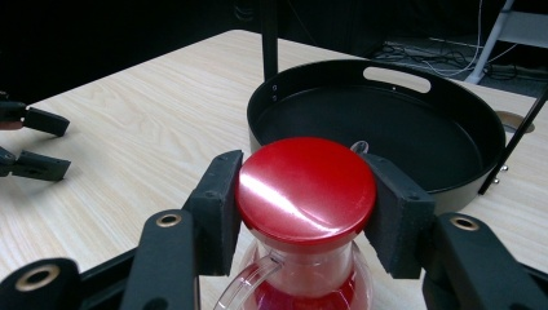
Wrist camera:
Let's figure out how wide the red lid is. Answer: 3.9 centimeters
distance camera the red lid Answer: 8.1 centimeters
